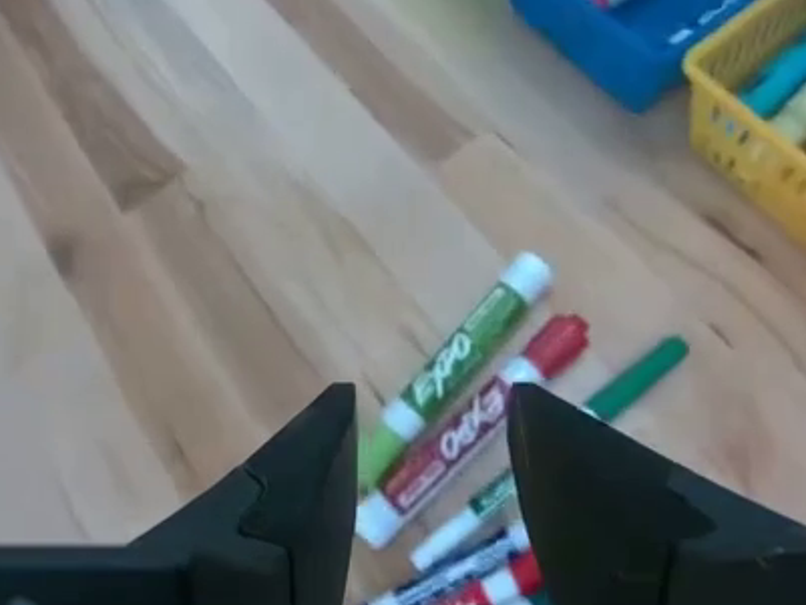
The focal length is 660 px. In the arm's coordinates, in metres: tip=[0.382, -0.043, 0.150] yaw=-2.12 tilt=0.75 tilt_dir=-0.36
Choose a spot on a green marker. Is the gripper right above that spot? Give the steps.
Green marker: pixel (481, 336)
Going straight down, the gripper lands at: (466, 489)
Gap right in the picture ≈ 0.009 m
Gap up in the picture ≈ 0.058 m
Picture right, in the arm's axes = (cos(yaw), sin(yaw)) = (cos(-2.12), sin(-2.12)) = (-0.522, -0.853)
Picture up, in the arm's axes = (-sin(yaw), cos(yaw)) = (0.853, -0.522)
Move = gap right × picture right + gap up × picture up = 0.009 × (-0.522, -0.853) + 0.058 × (0.853, -0.522) = (0.045, -0.038) m
Goal = tip + move = (0.382, -0.043) + (0.045, -0.038) = (0.427, -0.081) m
Length of the move = √(0.045² + (-0.038)²) = 0.059 m
Lined up (within 0.02 m)? 0.059 ≥ 0.02, so no
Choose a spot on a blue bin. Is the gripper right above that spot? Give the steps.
Blue bin: pixel (630, 41)
Going straight down, the gripper lands at: (466, 489)
Gap right in the picture ≈ 0.075 m
Gap up in the picture ≈ 0.168 m
Picture right, in the arm's axes = (cos(yaw), sin(yaw)) = (cos(-2.12), sin(-2.12)) = (-0.522, -0.853)
Picture up, in the arm's axes = (-sin(yaw), cos(yaw)) = (0.853, -0.522)
Move = gap right × picture right + gap up × picture up = 0.075 × (-0.522, -0.853) + 0.168 × (0.853, -0.522) = (0.104, -0.152) m
Goal = tip + move = (0.382, -0.043) + (0.104, -0.152) = (0.486, -0.195) m
Length of the move = √(0.104² + (-0.152)²) = 0.184 m
Lined up (within 0.02 m)? 0.184 ≥ 0.02, so no
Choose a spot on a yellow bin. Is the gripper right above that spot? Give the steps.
Yellow bin: pixel (780, 171)
Going straight down, the gripper lands at: (466, 489)
Gap right in the picture ≈ 0.124 m
Gap up in the picture ≈ 0.110 m
Picture right, in the arm's axes = (cos(yaw), sin(yaw)) = (cos(-2.12), sin(-2.12)) = (-0.522, -0.853)
Picture up, in the arm's axes = (-sin(yaw), cos(yaw)) = (0.853, -0.522)
Move = gap right × picture right + gap up × picture up = 0.124 × (-0.522, -0.853) + 0.110 × (0.853, -0.522) = (0.029, -0.163) m
Goal = tip + move = (0.382, -0.043) + (0.029, -0.163) = (0.411, -0.206) m
Length of the move = √(0.029² + (-0.163)²) = 0.166 m
Lined up (within 0.02 m)? 0.166 ≥ 0.02, so no
